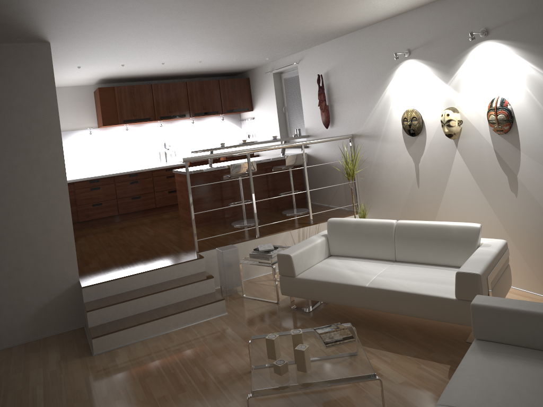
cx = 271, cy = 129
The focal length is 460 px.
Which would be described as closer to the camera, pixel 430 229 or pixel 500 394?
pixel 500 394

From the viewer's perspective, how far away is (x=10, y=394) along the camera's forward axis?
11.3ft

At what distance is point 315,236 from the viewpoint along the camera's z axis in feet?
15.4

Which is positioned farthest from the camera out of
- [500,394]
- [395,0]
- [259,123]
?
[259,123]

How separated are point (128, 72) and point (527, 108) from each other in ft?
18.0

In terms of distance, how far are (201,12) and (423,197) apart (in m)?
3.11

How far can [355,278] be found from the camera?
389 centimetres

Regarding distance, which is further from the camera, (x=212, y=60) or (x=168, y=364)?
(x=212, y=60)

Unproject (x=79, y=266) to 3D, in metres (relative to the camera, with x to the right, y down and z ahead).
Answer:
(-2.11, 1.51, 5.10)

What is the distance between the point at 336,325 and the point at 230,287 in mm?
1901

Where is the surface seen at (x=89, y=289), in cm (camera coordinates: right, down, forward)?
(-172, 151, 437)

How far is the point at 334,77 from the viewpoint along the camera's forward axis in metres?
6.38

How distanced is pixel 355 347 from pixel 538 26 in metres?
2.90

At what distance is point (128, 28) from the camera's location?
4339 mm

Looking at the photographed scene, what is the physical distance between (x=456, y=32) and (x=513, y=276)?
7.73 feet

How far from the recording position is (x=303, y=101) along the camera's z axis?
7174mm

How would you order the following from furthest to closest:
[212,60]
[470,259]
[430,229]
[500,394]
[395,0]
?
[212,60] > [395,0] > [430,229] > [470,259] > [500,394]

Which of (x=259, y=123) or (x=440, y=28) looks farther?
(x=259, y=123)

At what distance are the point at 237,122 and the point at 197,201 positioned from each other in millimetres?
3089

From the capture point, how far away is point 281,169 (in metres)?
6.85

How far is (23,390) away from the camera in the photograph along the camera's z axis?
3462 mm

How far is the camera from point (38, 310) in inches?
173

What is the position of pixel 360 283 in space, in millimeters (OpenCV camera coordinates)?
(730, 1259, 3793)
